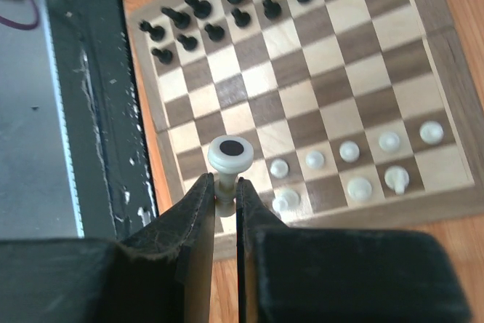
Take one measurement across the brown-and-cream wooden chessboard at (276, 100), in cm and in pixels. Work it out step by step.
Physical span ≈ 30.2 cm
Opposite edges: (148, 100), (478, 100)
Span in the image = 478 - 148 = 330 px
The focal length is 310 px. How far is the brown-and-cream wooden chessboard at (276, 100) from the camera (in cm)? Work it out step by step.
Depth = focal length · physical span / span in the image = 310 · 30.2 / 330 = 28.4 cm
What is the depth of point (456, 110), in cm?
24.1
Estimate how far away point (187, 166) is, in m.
0.33
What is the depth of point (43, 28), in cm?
43.6
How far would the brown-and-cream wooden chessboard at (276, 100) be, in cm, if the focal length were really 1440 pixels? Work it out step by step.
Depth = focal length · physical span / span in the image = 1440 · 30.2 / 330 = 131.8 cm
